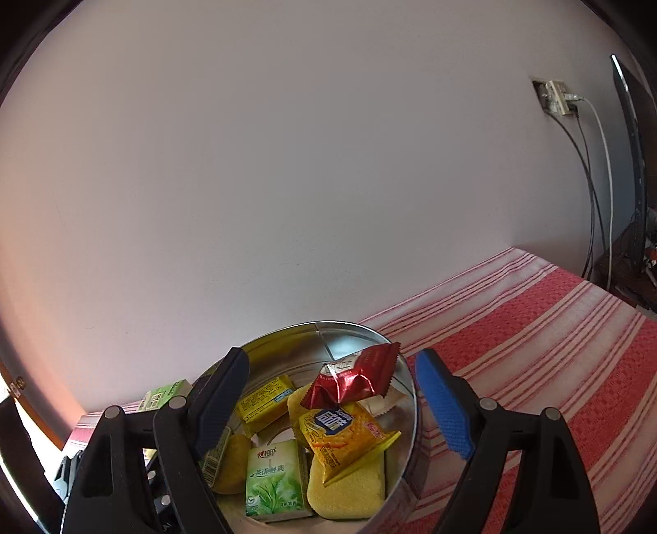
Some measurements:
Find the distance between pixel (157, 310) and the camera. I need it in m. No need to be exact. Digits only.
0.40
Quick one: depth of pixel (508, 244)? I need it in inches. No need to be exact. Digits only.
17
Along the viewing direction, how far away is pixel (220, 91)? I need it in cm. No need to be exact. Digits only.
27
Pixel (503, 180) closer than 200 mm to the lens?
No.
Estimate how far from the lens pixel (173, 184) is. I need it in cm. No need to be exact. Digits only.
32
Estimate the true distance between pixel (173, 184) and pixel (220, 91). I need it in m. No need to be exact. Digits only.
0.16
